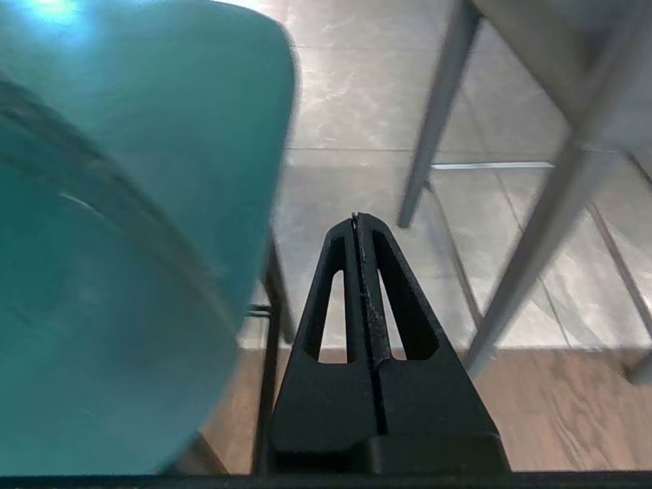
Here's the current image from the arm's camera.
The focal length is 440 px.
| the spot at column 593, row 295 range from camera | 1.00 meters. |
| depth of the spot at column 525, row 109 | 1.50 meters. |
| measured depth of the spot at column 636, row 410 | 0.83 meters. |
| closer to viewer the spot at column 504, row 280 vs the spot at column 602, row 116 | The spot at column 602, row 116. |
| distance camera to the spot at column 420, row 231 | 1.11 meters. |
